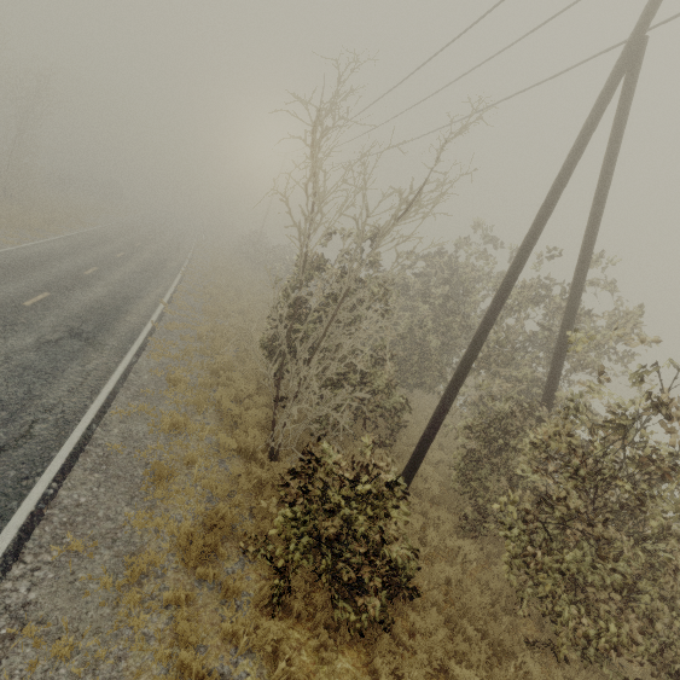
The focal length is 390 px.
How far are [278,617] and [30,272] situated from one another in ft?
54.8

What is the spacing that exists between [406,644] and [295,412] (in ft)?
13.9

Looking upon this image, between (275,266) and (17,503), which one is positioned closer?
(17,503)

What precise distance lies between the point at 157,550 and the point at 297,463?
153 inches

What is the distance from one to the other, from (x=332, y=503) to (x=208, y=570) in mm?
2243

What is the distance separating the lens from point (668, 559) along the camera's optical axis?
4.85 meters

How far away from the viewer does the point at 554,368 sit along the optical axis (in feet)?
28.4

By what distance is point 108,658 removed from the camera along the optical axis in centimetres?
470

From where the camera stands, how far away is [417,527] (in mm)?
8661

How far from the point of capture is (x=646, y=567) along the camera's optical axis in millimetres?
5782

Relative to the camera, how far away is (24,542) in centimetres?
560

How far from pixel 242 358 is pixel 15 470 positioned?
866cm

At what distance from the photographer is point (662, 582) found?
19.0 feet

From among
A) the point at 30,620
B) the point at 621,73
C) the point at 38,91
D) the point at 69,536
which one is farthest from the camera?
the point at 38,91

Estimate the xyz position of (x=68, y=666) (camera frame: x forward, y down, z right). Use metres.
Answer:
(4.52, 3.80, -3.17)

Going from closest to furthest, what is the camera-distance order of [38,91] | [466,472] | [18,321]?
[466,472] → [18,321] → [38,91]

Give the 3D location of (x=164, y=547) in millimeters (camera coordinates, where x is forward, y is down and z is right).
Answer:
(6374, 3412, -2888)

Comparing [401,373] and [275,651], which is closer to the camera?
[275,651]

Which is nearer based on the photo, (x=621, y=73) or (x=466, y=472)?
(x=621, y=73)

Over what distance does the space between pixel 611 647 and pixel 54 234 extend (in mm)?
30843

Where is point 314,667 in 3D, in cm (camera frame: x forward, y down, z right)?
(564, 471, -37)

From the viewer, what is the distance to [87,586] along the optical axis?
541cm
